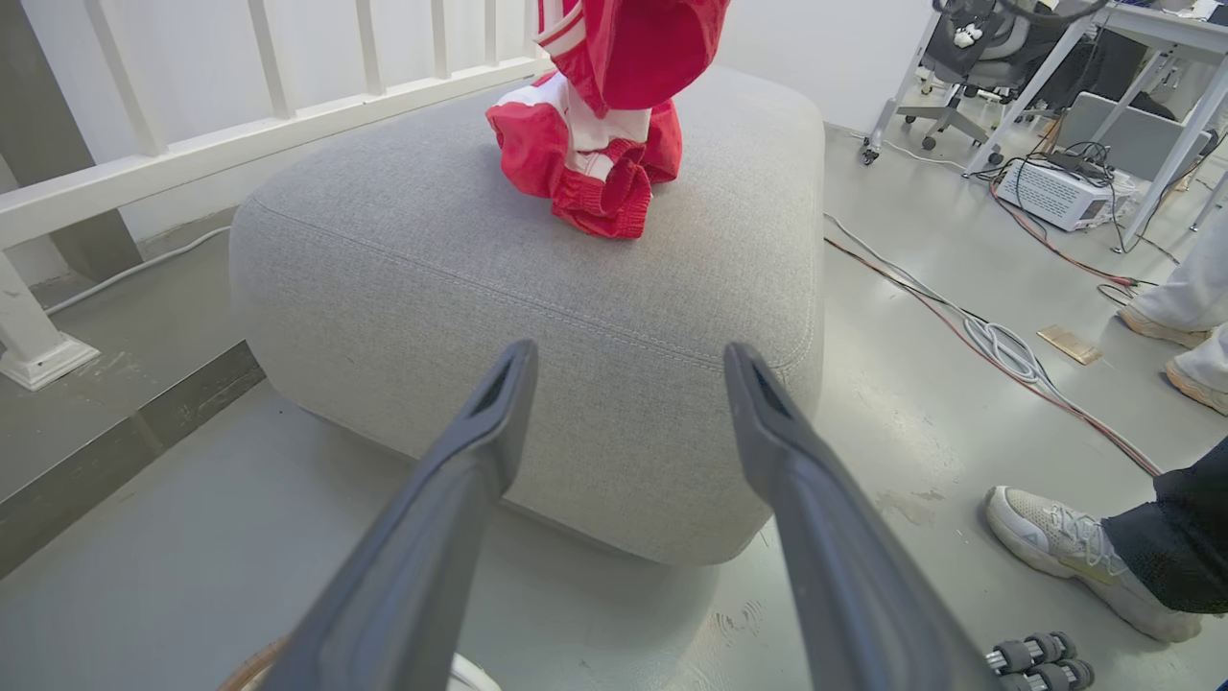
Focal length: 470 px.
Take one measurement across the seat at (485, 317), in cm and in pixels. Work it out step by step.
Physical size: about 53.0 cm
Endpoints: (236, 320), (823, 315)
Apparent size = sqrt((823 - 236)^2 + (320 - 315)^2) = 587 px
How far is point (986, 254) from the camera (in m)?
1.44
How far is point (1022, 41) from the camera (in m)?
1.84
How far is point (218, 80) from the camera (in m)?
0.75
